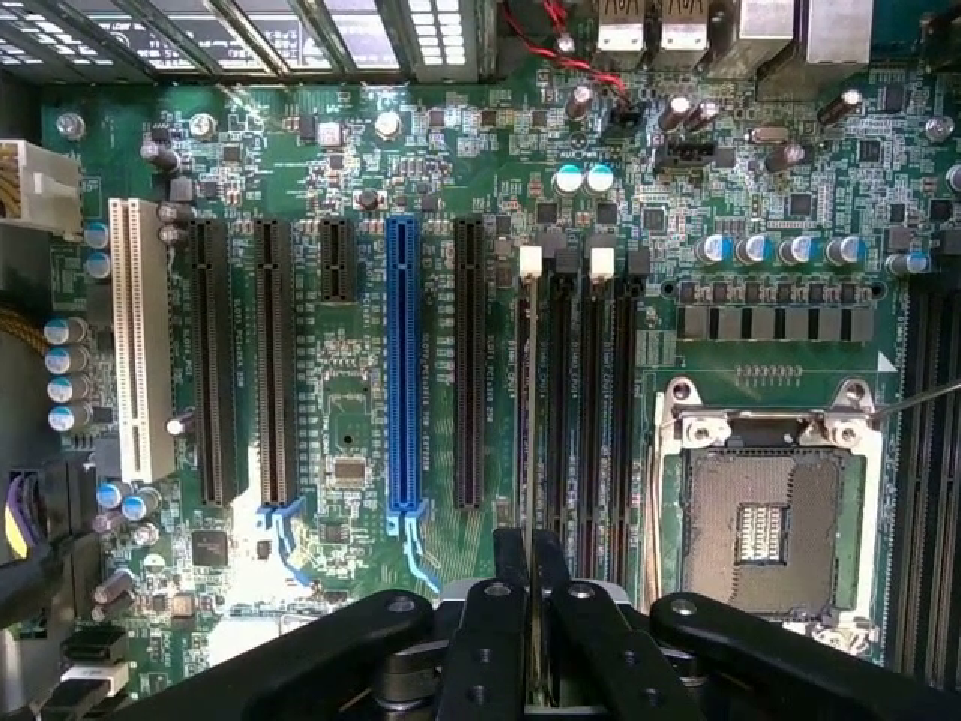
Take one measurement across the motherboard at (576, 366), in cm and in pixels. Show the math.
Actual span: about 26.4 cm
Opposite edges: (87, 390), (904, 351)
Span in the image = sqrt((904 - 87)^2 + (390 - 351)^2) = 818 px
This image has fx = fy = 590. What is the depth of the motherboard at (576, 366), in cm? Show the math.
Distance = focal length * actual span / span in the image = 590 * 26.4 / 818 = 19.0 cm
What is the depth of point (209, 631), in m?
0.20
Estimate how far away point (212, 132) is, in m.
0.18
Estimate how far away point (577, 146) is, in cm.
18.3
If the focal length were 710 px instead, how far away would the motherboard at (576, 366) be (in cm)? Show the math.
Distance = focal length * actual span / span in the image = 710 * 26.4 / 818 = 22.9 cm
